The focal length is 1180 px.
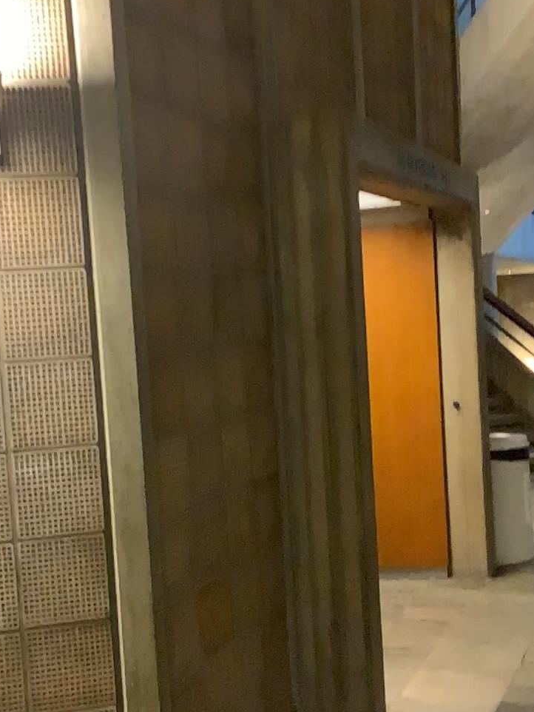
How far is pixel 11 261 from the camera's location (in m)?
3.27

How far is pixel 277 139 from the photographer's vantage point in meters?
4.47

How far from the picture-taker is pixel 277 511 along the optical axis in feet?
14.4

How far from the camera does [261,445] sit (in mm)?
4385

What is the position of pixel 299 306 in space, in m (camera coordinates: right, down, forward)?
(0.12, -0.18, 4.33)

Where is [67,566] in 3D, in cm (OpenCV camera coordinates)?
(-57, 60, 333)

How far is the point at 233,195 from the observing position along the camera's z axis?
418 centimetres

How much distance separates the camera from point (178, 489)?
144 inches

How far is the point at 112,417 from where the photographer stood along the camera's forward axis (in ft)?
10.8

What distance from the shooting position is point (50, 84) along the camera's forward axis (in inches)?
130

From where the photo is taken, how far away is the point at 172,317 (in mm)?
3653
